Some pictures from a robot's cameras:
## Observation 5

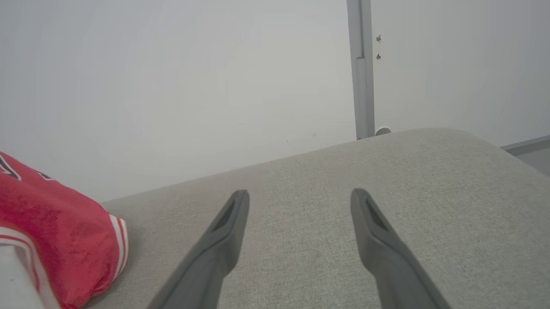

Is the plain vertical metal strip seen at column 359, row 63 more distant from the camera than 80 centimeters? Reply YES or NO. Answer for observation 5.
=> NO.
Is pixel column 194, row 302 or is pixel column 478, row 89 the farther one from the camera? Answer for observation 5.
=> pixel column 478, row 89
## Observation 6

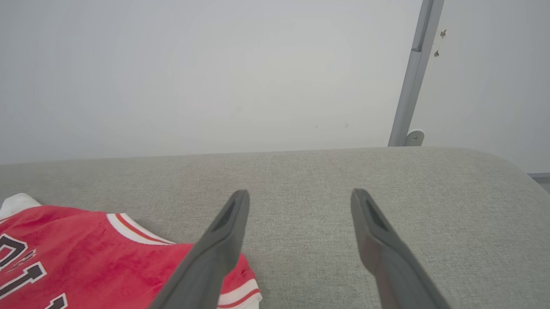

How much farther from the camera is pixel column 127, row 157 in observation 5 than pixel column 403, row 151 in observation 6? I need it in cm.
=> 17.9
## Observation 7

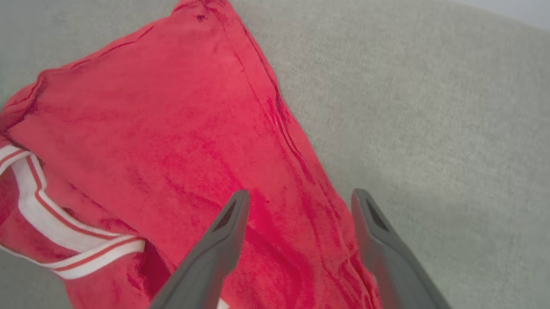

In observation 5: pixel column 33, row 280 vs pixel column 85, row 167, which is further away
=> pixel column 85, row 167
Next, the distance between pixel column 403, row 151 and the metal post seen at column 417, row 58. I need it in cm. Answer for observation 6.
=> 24.8
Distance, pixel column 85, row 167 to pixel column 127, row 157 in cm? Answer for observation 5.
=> 9.2
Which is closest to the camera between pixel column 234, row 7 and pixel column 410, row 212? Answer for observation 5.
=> pixel column 410, row 212
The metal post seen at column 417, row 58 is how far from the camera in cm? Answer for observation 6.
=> 49.2
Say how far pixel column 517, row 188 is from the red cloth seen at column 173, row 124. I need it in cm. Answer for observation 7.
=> 28.1
